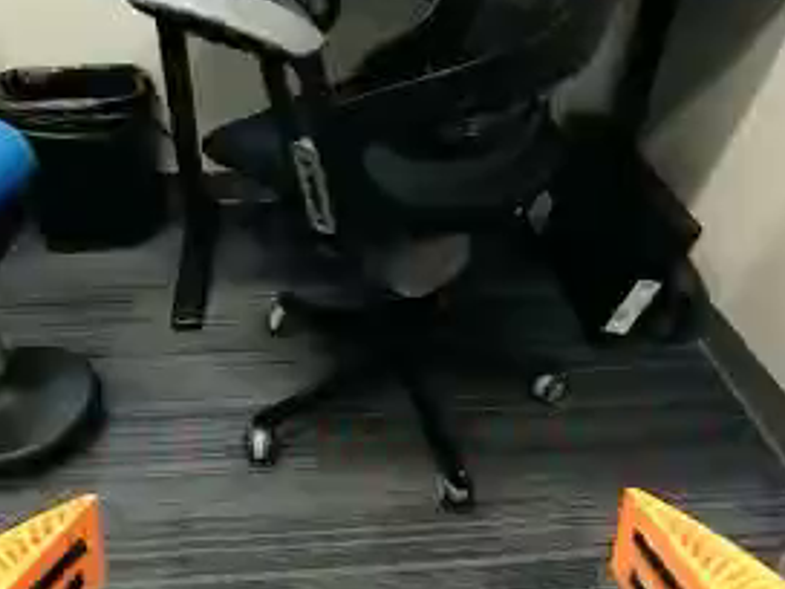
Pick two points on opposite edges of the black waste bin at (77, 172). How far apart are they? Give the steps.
Actual size: about 43.9 cm
Opposite edges: (67, 70), (86, 248)
Size in the image = sqrt((86 - 67)^2 + (248 - 70)^2) = 179 px
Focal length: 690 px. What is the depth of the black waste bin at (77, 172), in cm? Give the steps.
Distance from the camera = focal length * actual size / size in the image = 690 * 43.9 / 179 = 169.2 cm
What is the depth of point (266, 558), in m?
1.134
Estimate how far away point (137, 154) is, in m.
1.730
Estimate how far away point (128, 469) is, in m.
1.275
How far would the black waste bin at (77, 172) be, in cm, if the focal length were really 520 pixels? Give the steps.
Distance from the camera = focal length * actual size / size in the image = 520 * 43.9 / 179 = 127.5 cm
